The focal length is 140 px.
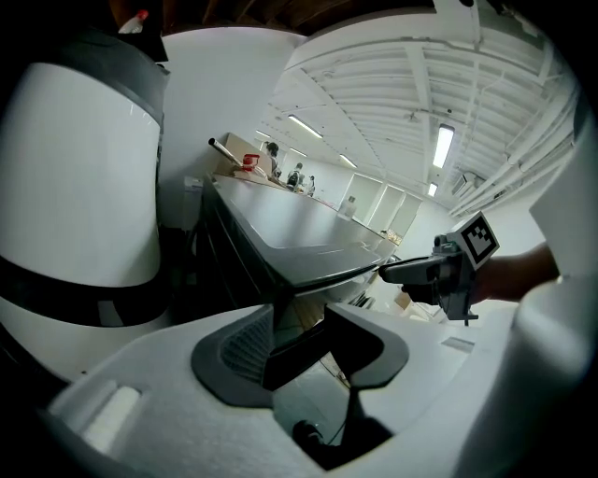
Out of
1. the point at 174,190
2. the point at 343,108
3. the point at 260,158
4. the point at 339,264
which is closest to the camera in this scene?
the point at 339,264

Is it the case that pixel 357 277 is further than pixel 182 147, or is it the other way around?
pixel 182 147

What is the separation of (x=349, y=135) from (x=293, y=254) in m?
4.498

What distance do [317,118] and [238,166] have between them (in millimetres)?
3606

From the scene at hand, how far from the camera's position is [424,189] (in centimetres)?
376.0

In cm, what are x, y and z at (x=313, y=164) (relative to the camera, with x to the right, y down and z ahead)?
(68.4, -327.1, 594.7)

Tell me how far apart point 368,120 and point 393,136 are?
666 mm

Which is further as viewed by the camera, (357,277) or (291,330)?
(357,277)

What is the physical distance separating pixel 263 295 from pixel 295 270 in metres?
0.037

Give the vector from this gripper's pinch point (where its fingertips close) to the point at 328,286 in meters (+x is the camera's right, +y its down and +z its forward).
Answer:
(0.020, -0.007, 0.016)

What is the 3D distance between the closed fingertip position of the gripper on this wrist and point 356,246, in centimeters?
14.8

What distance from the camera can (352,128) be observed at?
2835 millimetres

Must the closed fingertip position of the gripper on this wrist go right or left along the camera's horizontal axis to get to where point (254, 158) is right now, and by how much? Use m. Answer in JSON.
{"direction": "left", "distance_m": 0.303}

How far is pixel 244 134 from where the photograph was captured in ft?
3.927

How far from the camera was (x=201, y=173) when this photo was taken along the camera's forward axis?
3.716ft

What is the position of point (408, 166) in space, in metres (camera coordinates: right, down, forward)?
(3.196, -2.044, 3.221)

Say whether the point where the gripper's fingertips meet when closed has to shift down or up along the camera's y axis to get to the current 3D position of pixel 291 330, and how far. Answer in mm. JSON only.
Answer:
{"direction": "down", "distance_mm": 40}

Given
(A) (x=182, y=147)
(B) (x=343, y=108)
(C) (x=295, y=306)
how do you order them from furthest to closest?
(B) (x=343, y=108)
(A) (x=182, y=147)
(C) (x=295, y=306)

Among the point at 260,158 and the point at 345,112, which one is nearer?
the point at 260,158

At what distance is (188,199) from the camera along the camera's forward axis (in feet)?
2.544

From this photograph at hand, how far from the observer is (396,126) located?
1.934m

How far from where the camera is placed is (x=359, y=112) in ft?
6.876

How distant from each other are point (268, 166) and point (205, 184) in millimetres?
1240

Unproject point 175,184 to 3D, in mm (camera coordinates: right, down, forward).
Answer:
(-1132, -486, 1011)

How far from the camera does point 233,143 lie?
1.099 metres

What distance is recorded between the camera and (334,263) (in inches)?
5.62

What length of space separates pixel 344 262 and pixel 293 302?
0.237 ft
